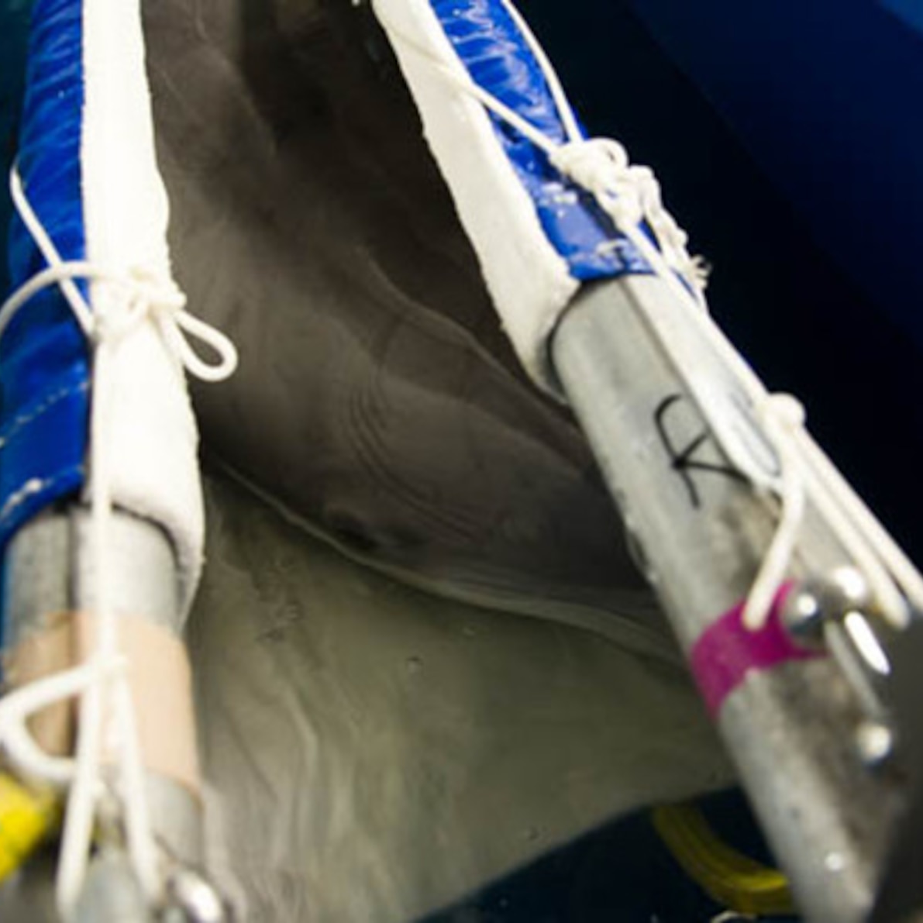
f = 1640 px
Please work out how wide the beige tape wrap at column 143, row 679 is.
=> 4.7 centimeters
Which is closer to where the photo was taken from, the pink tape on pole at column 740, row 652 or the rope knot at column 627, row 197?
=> the pink tape on pole
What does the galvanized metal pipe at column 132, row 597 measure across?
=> 5.7 centimeters
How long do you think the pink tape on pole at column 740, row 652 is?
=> 4.1 centimeters
